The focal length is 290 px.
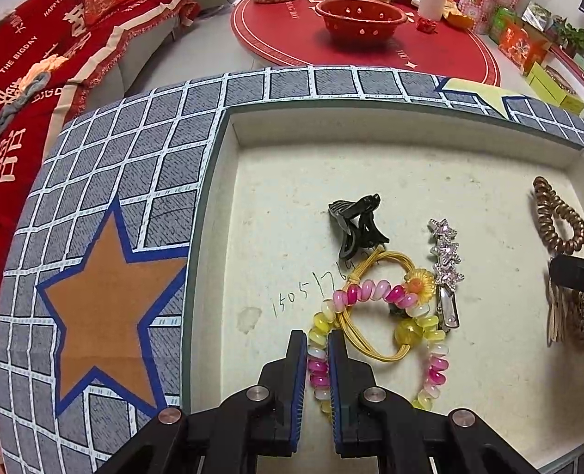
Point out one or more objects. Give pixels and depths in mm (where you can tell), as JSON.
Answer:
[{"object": "shallow cream tray", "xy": [408, 171], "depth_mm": 163}, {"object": "red sofa", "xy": [1, 88]}, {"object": "round red table", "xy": [361, 56], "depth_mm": 443}, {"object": "star rhinestone clip", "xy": [445, 268], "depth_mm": 127}, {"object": "flower", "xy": [420, 285], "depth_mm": 121}, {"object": "red colander", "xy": [361, 19]}]

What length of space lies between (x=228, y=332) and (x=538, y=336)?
0.172 meters

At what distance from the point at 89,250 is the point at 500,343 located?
0.263 m

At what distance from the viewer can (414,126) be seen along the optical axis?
16.1 centimetres

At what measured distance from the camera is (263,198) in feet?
0.536

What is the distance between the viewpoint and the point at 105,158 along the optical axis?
8.14 inches

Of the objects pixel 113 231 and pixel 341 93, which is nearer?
pixel 113 231

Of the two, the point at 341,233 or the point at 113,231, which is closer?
the point at 341,233

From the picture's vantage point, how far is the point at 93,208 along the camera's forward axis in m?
0.182

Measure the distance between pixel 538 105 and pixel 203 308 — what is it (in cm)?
37.1

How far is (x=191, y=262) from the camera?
0.380ft

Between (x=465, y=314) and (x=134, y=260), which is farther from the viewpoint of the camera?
(x=134, y=260)

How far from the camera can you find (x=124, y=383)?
12.4cm

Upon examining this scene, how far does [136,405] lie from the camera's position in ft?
0.388

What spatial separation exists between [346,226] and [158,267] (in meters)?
0.108

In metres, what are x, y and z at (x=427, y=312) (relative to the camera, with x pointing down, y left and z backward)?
(0.032, -0.060, -0.112)

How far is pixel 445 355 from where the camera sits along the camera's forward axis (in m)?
0.112

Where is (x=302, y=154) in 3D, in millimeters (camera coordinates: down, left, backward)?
(-52, -6, -175)
